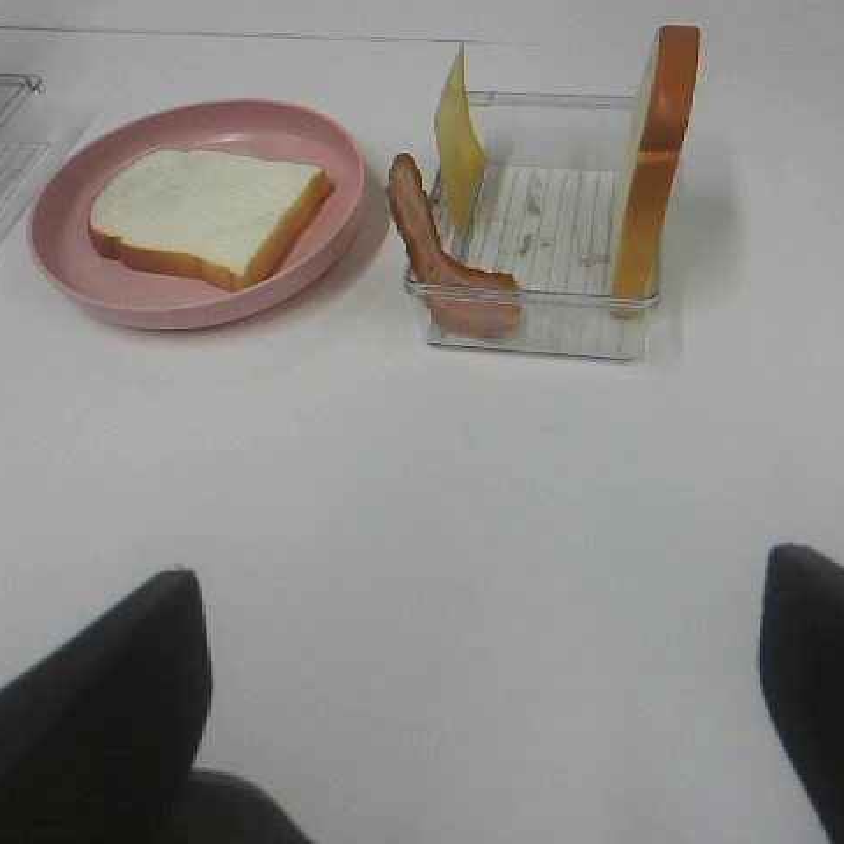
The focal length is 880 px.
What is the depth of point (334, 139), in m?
0.585
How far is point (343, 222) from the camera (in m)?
0.513
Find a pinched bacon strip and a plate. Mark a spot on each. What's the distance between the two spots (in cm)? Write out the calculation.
Pinched bacon strip: at (459, 315), depth ≈ 46.8 cm
Plate: at (111, 291), depth ≈ 52.4 cm
Gap across the image ≈ 20.8 cm
Depth gap = 52.4 − 46.8 = 5.6 cm
Distance = √(gap across the image² + depth gap²) = √(20.8² + 5.6²) = 21.5 cm
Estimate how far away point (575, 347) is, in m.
0.474
